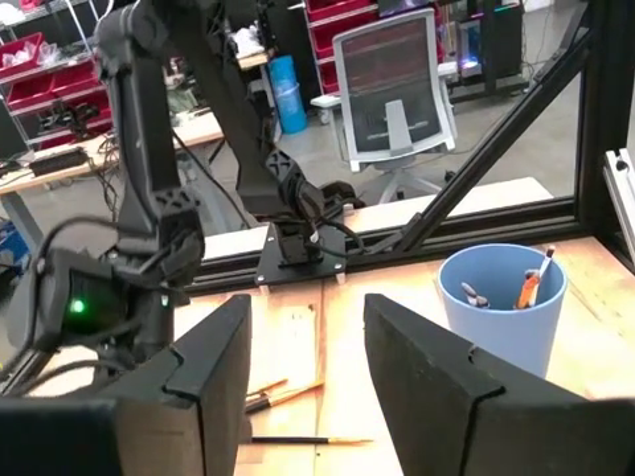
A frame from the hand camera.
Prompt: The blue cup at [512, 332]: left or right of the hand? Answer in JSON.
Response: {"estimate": "right"}

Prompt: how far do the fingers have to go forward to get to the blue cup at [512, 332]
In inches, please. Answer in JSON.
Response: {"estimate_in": 6.2}

